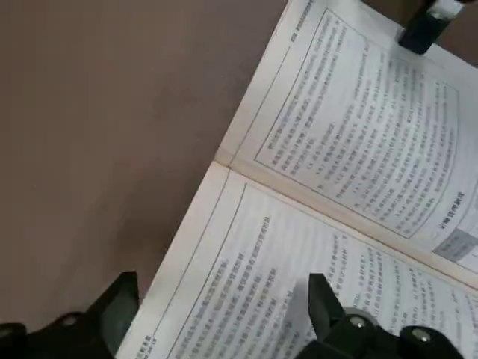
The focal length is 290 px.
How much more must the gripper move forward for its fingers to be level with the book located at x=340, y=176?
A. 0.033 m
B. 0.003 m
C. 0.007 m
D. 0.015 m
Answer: A
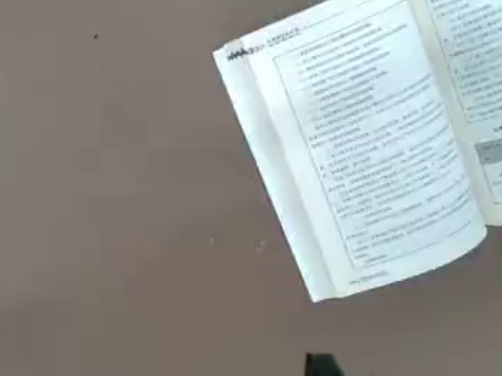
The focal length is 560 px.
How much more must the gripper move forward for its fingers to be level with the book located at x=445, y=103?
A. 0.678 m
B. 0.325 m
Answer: B
